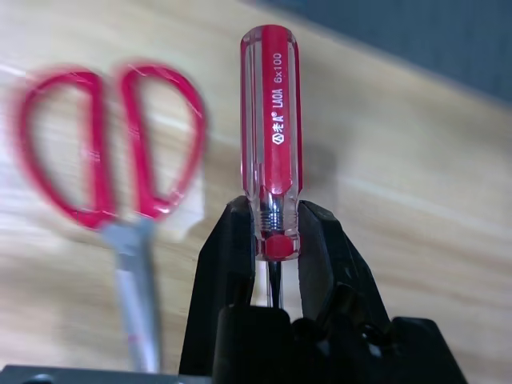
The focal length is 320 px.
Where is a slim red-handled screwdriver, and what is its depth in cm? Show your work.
Position in the image: (271, 144)
Edges: (242, 164), (302, 164)
Size in the image = 302 - 242 = 60 px
True size ≈ 2.3 cm
Distance = focal length × true size / size in the image = 320 × 2.3 / 60 = 12.3 cm
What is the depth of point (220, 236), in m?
0.099
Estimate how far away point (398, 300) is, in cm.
17.1
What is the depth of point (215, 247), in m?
0.095
